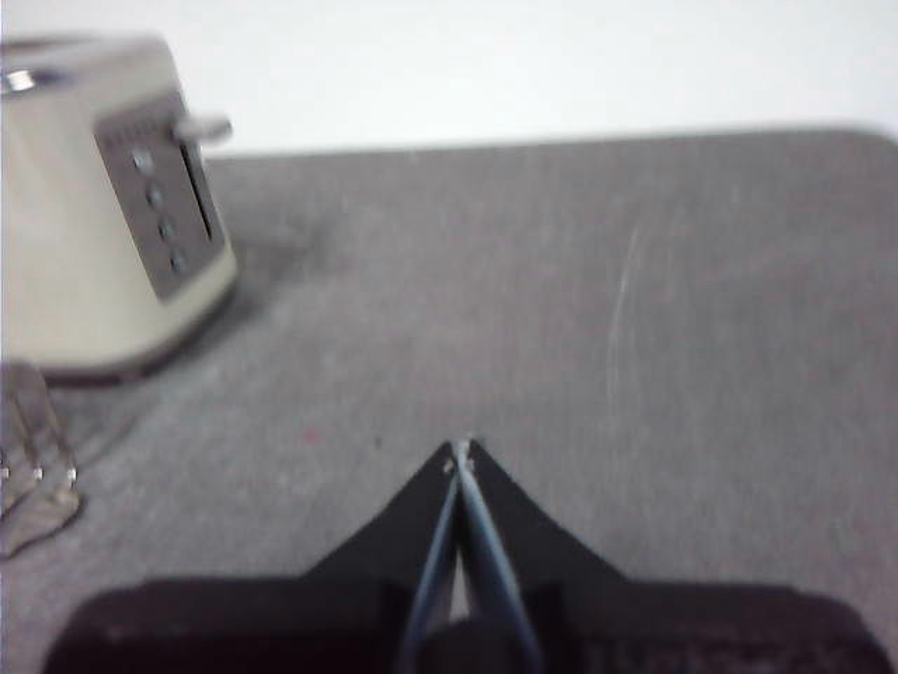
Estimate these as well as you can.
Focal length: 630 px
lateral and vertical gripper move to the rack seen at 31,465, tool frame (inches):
9 to the left; 4 down
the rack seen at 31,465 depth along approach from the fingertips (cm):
18
